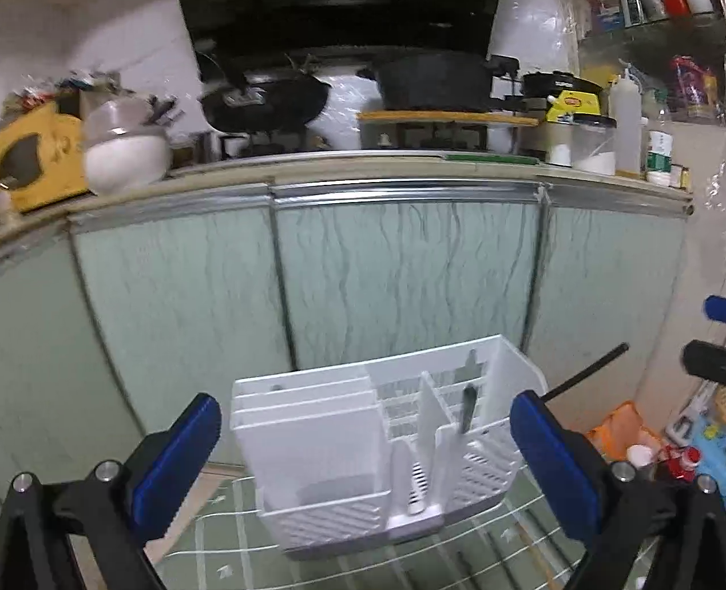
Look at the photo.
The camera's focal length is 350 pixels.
- deeper of the spot at [211, 553] and the spot at [625, 234]: The spot at [625, 234]
- the spot at [290, 397] camera range: 0.246m
- sensor-to-spot at [397, 467] distance: 0.241m
